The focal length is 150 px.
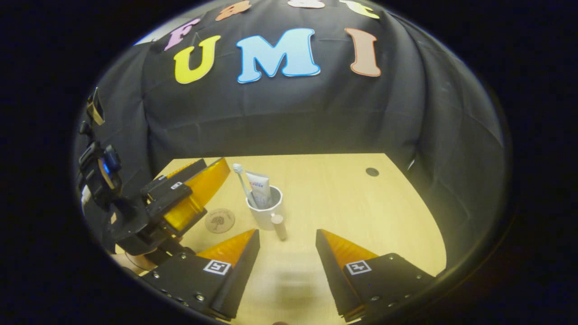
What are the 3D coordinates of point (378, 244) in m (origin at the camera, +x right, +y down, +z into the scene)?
(0.201, 0.203, 0.239)

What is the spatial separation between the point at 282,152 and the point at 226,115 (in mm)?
337

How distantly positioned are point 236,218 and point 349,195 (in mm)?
323

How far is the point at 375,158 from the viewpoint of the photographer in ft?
1.781

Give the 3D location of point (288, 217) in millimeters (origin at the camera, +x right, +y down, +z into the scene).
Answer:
(-3, 145, 346)

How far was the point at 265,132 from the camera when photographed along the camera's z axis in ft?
2.048

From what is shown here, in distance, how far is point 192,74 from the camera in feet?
1.470

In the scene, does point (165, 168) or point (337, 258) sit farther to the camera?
point (165, 168)

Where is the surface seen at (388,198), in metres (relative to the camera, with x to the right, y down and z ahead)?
(0.292, 0.109, 0.351)

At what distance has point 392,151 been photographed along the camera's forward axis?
60.3 centimetres

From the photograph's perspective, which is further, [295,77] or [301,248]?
[295,77]

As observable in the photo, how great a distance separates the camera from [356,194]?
387 mm

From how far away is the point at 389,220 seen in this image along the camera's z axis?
289 millimetres

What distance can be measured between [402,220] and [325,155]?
1.340ft

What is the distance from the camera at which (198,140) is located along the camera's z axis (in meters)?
0.678

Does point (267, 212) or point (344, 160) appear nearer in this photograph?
point (267, 212)

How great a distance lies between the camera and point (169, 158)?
30.30 inches

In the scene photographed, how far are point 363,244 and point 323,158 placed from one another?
40.1 centimetres

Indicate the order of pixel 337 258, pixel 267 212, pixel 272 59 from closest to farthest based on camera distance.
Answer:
1. pixel 337 258
2. pixel 267 212
3. pixel 272 59

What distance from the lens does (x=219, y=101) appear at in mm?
555

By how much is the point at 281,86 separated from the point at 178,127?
0.641m

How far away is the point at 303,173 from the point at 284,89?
0.384 m

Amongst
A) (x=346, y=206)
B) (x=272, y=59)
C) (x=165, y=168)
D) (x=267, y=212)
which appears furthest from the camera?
(x=165, y=168)
